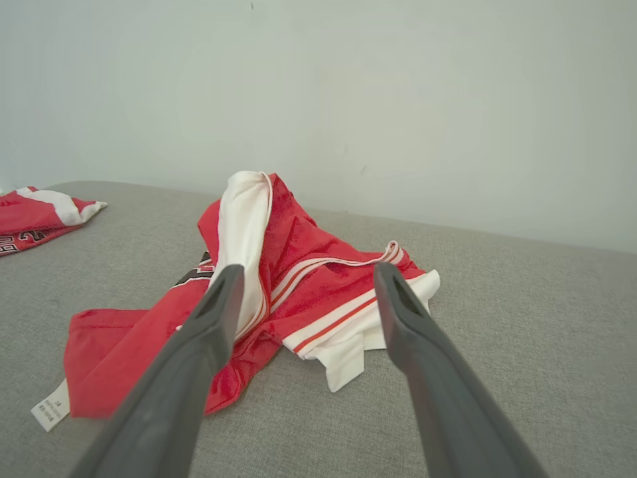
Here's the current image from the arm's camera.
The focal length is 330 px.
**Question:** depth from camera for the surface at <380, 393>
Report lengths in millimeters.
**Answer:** 225 mm

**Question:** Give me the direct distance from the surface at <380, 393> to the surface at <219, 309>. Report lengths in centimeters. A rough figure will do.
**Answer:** 18 cm

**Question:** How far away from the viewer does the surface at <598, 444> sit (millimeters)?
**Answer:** 189 mm

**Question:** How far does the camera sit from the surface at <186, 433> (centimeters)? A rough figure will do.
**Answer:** 7 cm

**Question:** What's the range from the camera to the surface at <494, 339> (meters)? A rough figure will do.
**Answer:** 0.26 m

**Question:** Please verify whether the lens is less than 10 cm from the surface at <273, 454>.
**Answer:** no

